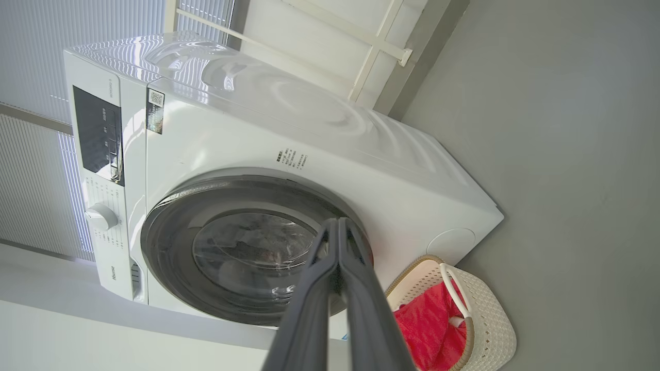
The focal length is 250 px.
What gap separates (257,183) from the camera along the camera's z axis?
1.313 feet

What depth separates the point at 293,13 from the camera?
3.537ft

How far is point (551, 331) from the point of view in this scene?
0.401 meters

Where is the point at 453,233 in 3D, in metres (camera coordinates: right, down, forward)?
(0.266, 0.058, 0.540)

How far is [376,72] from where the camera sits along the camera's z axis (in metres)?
1.238

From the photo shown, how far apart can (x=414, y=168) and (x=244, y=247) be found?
0.421 m

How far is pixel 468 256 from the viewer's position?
608mm

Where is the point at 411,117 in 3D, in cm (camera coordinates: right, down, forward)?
(36.6, -40.0, 112.0)

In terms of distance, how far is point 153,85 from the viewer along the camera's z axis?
1.170ft

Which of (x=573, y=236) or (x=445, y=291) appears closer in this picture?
(x=573, y=236)

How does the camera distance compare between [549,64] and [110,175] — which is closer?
[110,175]

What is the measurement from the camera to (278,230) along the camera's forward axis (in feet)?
1.788

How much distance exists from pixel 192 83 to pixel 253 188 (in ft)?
0.674

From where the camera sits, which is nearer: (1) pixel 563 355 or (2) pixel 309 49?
(1) pixel 563 355

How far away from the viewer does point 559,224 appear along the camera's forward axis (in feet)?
1.451

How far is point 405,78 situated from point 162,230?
3.629 feet

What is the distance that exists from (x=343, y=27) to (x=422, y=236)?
1.031 metres

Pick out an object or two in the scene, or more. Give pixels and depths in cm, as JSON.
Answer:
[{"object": "door", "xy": [165, 241], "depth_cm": 48.0}]
